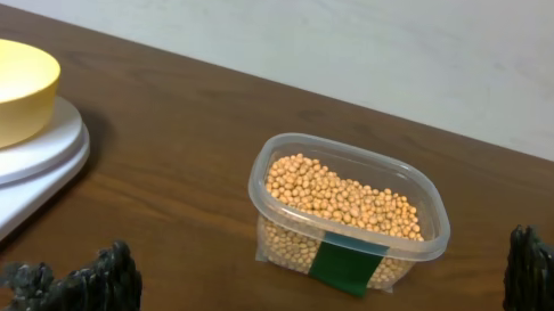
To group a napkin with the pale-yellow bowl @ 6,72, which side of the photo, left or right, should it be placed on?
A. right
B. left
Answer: B. left
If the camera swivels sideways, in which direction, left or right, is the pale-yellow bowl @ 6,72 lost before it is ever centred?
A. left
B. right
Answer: B. right
